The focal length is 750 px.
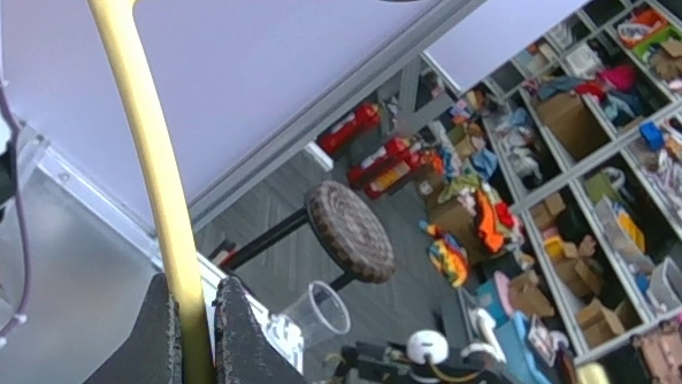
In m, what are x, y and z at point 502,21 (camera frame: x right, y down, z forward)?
(0.765, -0.841, 3.857)

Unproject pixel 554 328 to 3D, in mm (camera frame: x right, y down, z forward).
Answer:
(1168, 767, 4473)

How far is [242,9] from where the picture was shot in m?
0.856

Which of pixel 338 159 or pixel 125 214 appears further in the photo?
pixel 338 159

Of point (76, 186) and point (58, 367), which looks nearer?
point (58, 367)

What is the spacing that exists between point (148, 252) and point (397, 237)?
10.826 ft

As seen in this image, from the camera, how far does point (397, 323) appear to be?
11.701ft

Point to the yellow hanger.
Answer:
(127, 60)

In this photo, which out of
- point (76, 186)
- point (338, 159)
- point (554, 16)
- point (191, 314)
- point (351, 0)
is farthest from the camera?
point (338, 159)

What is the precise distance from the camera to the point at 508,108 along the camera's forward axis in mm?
6066

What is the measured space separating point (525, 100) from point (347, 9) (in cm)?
532.4

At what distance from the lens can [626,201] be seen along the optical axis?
193.28 inches

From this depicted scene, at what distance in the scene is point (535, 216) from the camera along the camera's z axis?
5161 millimetres

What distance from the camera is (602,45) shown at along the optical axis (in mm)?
5911

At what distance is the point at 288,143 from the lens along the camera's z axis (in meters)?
0.944

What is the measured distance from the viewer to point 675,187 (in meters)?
4.664

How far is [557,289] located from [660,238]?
655 millimetres

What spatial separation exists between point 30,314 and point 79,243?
0.151 meters
